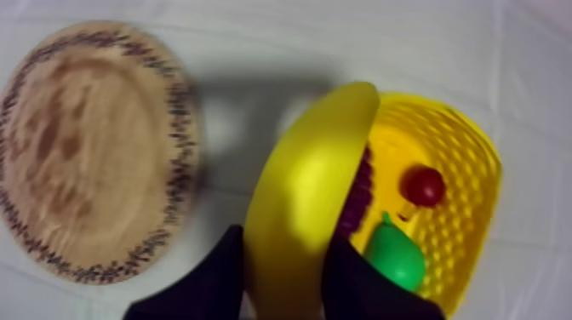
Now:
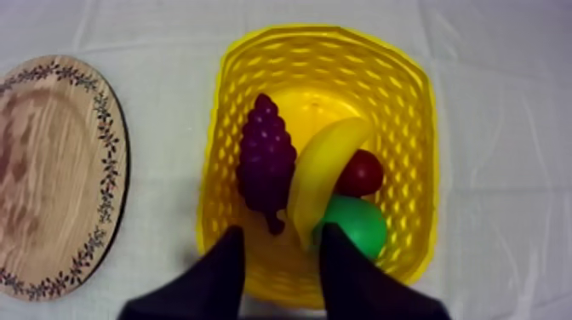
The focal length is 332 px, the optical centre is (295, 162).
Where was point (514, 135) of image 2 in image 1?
[542, 199]
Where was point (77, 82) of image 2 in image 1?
[147, 64]
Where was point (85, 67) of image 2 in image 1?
[161, 50]
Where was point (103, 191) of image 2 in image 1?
[169, 192]
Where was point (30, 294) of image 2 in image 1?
[77, 276]
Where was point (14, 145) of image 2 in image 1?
[63, 118]
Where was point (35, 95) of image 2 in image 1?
[93, 65]
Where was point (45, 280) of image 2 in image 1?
[96, 266]
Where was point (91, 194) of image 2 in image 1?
[155, 192]
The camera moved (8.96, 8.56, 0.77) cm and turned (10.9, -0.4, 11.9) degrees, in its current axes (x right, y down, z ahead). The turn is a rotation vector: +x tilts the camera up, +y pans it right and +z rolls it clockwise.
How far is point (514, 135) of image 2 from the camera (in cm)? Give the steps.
In image 1: (542, 199)
Lens distortion: too large to triangulate
Depth by eye ≈ 37.0 cm
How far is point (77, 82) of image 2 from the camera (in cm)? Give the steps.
In image 1: (147, 64)
Lens distortion: too large to triangulate
Depth by eye ≈ 31.8 cm
